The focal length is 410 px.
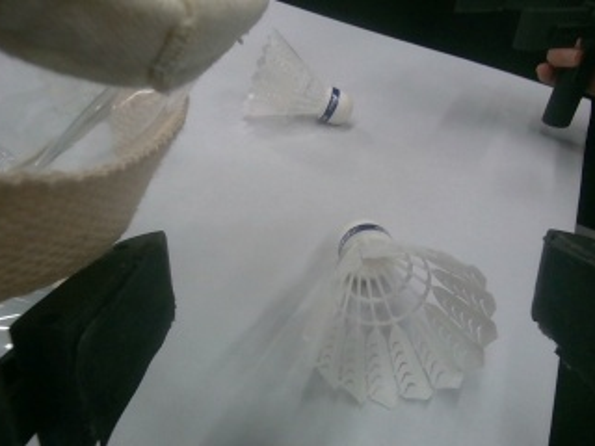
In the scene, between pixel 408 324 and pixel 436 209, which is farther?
pixel 436 209

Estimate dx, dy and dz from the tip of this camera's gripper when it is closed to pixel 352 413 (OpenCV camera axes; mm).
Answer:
(6, 60, 29)

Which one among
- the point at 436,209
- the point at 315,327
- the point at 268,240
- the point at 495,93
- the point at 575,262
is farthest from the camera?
the point at 495,93

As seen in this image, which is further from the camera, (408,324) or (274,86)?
(274,86)

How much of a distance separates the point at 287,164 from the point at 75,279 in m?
0.20

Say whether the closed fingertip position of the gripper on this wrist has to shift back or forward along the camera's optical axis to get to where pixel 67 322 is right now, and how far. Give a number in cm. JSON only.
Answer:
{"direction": "back", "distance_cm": 5.4}

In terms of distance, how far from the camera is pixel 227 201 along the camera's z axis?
0.734ft

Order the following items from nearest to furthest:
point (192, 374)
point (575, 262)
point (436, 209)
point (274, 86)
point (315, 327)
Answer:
point (575, 262) < point (192, 374) < point (315, 327) < point (436, 209) < point (274, 86)

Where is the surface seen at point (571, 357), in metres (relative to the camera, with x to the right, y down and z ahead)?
(0.055, 0.027, 0.078)

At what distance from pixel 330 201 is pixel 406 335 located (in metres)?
0.09

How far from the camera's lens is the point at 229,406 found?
0.453 feet

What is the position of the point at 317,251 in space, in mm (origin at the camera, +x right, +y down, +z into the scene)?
(10, 14, 202)

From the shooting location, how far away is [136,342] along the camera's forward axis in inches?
2.94

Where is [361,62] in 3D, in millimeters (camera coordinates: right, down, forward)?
(70, -176, 438)

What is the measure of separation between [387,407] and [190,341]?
0.254ft

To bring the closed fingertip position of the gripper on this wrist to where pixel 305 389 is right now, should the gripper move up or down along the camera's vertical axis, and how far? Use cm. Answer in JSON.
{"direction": "down", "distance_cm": 5.3}

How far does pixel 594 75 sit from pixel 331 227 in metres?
0.29

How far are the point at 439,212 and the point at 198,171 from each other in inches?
5.84

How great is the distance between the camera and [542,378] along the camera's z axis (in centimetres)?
16.5

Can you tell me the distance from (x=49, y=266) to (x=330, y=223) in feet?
0.55

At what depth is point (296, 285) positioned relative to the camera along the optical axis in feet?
0.60

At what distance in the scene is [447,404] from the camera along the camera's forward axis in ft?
0.49

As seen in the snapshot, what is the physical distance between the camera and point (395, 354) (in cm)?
16.4

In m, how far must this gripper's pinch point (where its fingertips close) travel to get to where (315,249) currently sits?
0.09

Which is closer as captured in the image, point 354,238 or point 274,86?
point 354,238

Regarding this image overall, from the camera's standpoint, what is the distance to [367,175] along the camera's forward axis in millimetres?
264

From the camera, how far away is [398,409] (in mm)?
146
